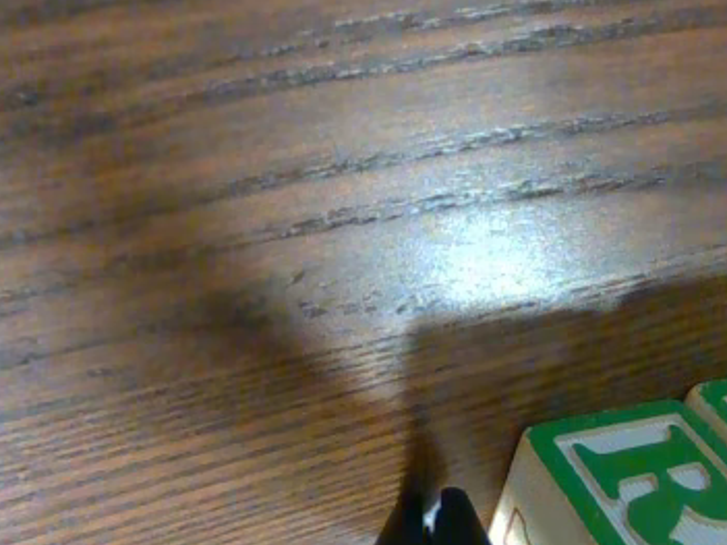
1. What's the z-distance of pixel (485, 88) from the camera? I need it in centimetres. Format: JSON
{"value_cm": 6.3}
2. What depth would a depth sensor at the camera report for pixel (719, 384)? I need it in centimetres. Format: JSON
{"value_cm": 10.0}
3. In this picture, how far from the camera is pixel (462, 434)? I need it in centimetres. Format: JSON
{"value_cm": 9.0}
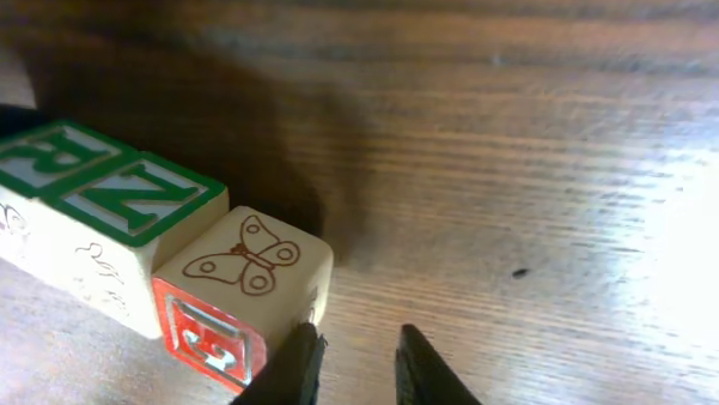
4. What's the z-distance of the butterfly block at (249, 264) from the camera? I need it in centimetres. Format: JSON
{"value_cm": 8.9}
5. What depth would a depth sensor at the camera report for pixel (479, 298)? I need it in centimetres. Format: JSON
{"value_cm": 10.8}
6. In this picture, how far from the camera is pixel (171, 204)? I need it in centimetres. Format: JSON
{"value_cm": 9.2}
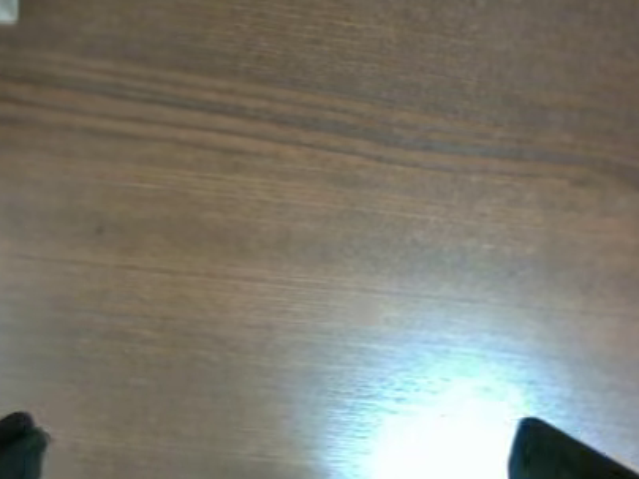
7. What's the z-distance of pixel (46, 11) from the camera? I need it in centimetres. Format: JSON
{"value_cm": 24.8}
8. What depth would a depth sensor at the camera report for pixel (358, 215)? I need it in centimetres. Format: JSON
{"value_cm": 28.6}
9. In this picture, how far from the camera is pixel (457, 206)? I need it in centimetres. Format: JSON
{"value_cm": 29.5}
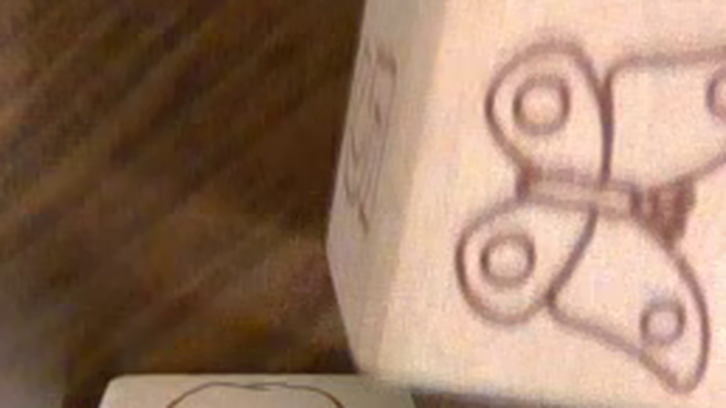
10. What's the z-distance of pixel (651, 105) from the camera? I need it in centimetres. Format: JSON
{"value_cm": 6.0}
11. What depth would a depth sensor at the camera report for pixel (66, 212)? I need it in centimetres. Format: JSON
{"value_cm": 9.1}
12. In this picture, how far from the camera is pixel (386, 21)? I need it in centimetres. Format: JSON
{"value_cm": 6.7}
